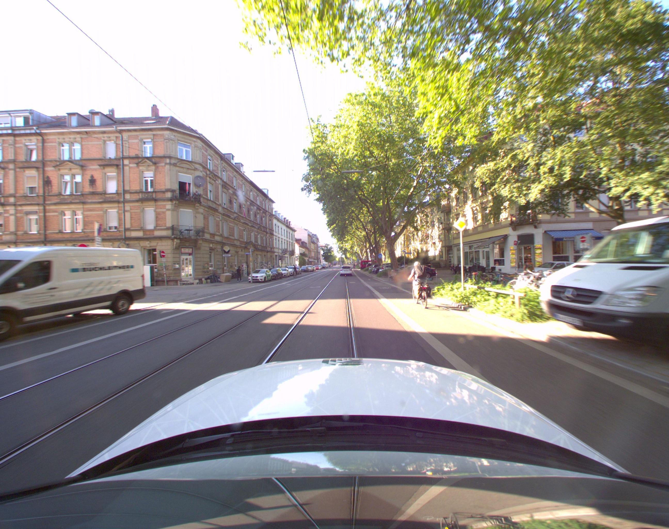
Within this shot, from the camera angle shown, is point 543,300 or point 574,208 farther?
point 574,208

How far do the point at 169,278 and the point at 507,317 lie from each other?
27294 mm

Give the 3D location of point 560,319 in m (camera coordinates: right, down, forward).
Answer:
(4.10, 1.04, 4.64)

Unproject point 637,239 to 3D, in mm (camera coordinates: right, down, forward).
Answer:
(6267, -484, 5255)

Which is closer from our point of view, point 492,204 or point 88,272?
point 88,272

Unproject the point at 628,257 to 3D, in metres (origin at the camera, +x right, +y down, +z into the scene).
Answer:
(5.12, -0.10, 4.44)

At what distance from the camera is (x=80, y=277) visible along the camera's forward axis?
8095mm

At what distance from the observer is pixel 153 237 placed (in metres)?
24.3

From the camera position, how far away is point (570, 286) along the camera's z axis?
14.8ft

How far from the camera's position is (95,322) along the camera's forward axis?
8.47 metres

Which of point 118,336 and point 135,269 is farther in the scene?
point 135,269

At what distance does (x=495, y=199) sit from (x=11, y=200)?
146 feet

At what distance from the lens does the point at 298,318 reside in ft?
24.1

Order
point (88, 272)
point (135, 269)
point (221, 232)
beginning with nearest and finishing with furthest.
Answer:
point (88, 272), point (135, 269), point (221, 232)

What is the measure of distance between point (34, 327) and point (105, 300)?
67.7 inches

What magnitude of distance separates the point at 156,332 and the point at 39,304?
3.86 m

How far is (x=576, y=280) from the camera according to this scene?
4471mm

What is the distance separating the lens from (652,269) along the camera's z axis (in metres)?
3.79

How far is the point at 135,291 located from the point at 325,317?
27.4 ft

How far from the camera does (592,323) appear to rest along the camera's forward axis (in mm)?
4062

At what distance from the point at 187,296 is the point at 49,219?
22572mm

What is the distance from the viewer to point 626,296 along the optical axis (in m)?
3.77

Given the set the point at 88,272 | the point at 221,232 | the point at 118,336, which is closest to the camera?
the point at 118,336
